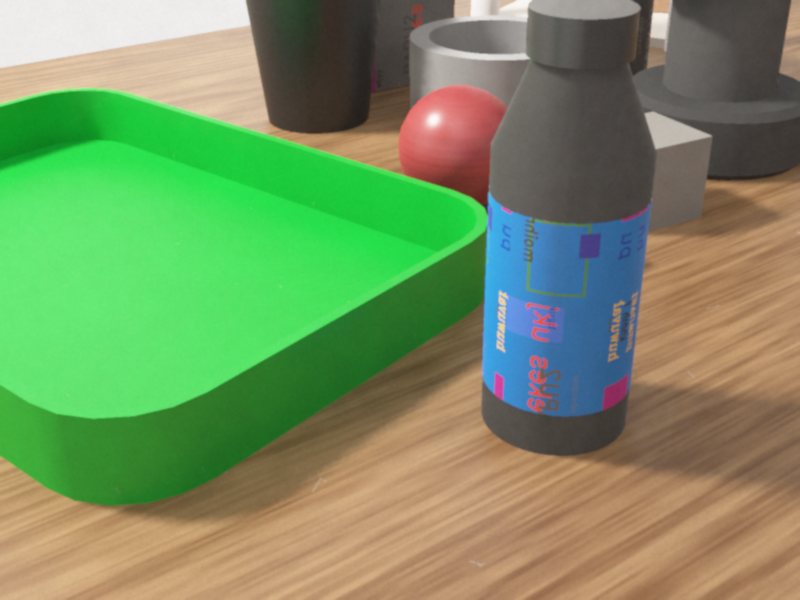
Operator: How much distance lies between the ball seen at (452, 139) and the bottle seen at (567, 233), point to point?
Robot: 177 mm
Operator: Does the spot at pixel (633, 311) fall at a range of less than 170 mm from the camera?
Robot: no
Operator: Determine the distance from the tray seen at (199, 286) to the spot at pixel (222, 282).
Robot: 9 mm
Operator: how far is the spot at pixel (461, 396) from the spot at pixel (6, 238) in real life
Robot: 229 mm
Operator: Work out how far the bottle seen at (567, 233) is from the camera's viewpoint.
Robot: 287 mm
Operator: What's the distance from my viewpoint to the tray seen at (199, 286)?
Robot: 418 mm
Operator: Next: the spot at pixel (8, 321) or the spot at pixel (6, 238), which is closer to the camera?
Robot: the spot at pixel (8, 321)
